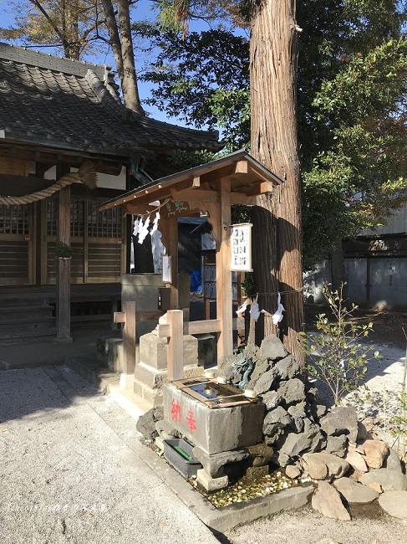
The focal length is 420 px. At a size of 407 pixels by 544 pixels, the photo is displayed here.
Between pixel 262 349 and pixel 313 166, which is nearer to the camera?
pixel 262 349

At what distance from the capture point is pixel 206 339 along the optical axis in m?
6.45

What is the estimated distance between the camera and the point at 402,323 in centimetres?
1241

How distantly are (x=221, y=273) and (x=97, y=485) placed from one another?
8.27ft

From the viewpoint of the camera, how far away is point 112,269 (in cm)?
1034

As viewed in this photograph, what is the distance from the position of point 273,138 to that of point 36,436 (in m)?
4.45

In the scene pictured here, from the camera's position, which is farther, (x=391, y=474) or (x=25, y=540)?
(x=391, y=474)

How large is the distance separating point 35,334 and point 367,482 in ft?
22.5

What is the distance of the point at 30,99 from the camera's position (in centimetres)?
895

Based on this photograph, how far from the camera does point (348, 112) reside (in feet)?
23.7

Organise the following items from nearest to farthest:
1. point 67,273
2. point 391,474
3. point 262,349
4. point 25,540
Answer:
point 25,540, point 391,474, point 262,349, point 67,273

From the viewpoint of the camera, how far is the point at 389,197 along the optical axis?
11383 millimetres

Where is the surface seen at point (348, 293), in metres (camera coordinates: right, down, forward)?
(5.62, 0.83, 16.31)

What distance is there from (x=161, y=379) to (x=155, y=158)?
5289 millimetres

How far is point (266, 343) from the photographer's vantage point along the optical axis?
4.28 m

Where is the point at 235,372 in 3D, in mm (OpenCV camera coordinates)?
(318, 1009, 4203)

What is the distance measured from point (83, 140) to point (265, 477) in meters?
6.34

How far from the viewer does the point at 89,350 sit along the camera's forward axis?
784cm

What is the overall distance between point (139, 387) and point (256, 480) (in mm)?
2099

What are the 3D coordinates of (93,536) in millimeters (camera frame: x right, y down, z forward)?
(-727, 1744, 2766)

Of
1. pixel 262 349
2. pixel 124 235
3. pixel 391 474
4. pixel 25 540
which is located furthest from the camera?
pixel 124 235

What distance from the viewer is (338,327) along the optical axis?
4332mm

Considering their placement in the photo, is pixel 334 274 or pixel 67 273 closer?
pixel 67 273
